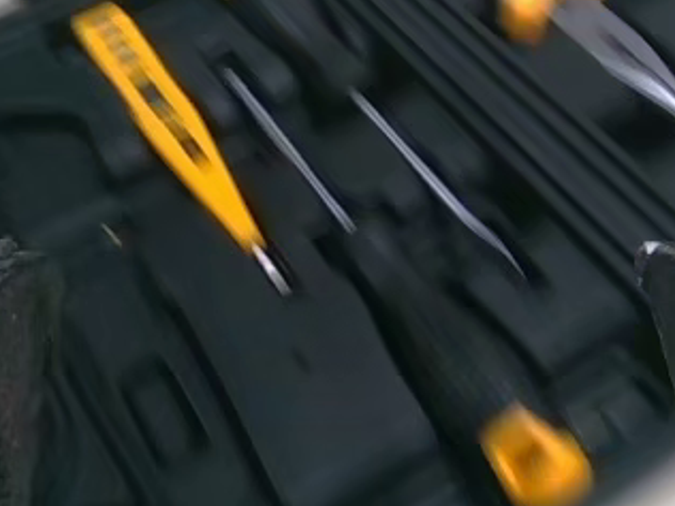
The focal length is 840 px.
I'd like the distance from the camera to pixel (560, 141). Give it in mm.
235 mm
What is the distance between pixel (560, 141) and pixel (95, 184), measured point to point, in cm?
13.5 cm
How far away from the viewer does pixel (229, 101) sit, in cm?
25.1 cm
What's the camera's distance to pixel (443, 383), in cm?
19.8 cm
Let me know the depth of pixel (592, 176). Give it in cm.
22.8 cm
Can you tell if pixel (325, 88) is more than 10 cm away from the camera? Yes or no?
yes
